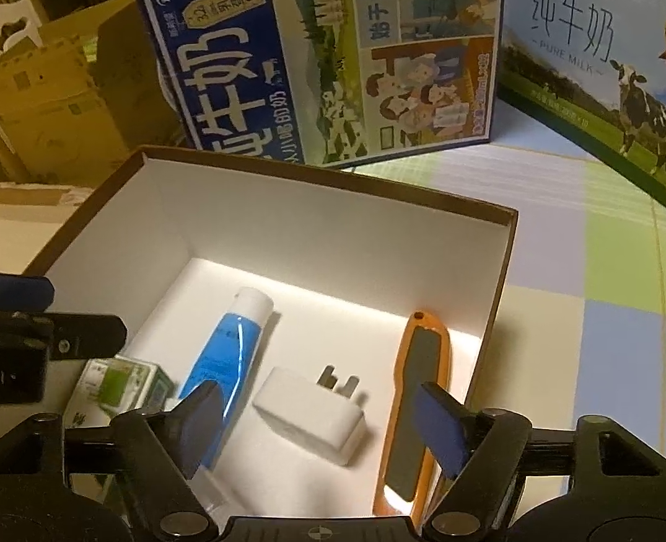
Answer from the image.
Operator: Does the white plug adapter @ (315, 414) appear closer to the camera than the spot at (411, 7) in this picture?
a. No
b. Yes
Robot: b.
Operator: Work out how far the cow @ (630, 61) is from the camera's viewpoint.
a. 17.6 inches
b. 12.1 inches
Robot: b.
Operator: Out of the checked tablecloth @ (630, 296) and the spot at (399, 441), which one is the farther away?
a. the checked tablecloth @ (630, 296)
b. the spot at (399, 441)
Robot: a.
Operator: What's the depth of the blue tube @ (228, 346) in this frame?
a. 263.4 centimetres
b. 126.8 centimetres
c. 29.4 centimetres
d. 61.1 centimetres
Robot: c.
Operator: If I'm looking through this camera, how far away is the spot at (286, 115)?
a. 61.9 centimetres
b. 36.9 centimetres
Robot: b.
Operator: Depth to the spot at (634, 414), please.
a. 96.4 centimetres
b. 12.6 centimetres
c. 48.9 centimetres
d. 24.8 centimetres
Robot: d.
